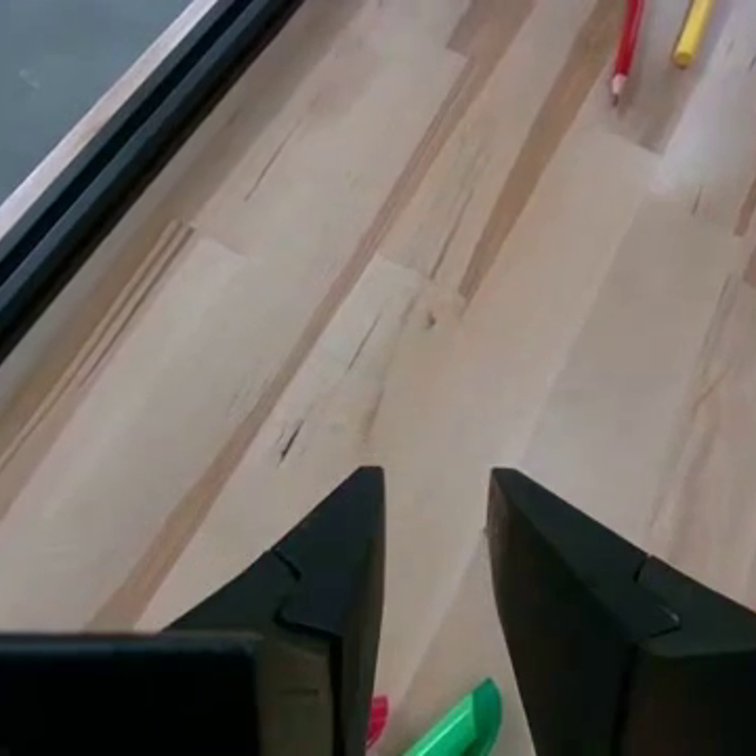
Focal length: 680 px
Question: Shove the yellow pen seen at (685, 61) toward the green pen seen at (456, 725): does it go left or right in this picture?
Answer: Left.

Question: From the wrist camera's view, if the gripper slides right, is it moving toward or away from the yellow pen seen at (685, 61)?
Answer: Toward.

Question: If the rule is 'grab the green pen seen at (456, 725) unless it is closer to the camera than the yellow pen seen at (685, 61)', should the green pen seen at (456, 725) be grabbed?
Answer: No.

